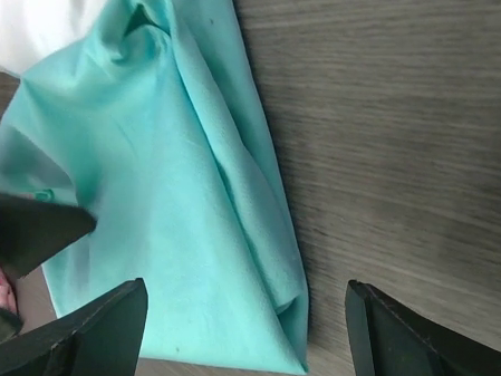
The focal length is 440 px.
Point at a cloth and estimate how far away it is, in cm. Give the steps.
Location: (138, 124)
Endpoints: (90, 34), (182, 360)
Size in pixels = √((182 - 90)² + (360 - 34)²) = 339 px
Real size ≈ 15.8 cm
Distance from the camera = focal length · real size / size in pixels = 440 · 15.8 / 339 = 20.5 cm
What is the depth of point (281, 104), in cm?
19.2
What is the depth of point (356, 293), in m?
0.135
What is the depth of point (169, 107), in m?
0.189
